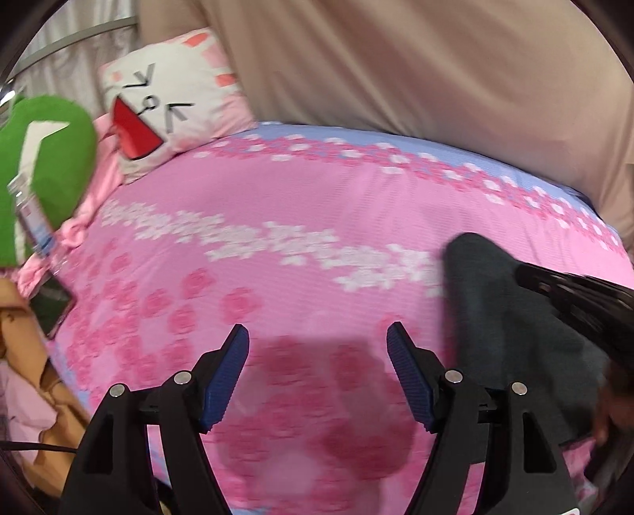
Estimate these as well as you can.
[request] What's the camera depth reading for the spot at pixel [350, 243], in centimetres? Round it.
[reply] Around 26 centimeters
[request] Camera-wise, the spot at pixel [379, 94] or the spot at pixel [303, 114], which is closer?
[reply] The spot at pixel [379, 94]
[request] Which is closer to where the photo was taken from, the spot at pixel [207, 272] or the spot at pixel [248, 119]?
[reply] The spot at pixel [207, 272]
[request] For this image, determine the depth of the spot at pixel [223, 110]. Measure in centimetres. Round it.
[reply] Around 47 centimeters
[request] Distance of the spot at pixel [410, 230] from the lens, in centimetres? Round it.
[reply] Around 27 centimeters
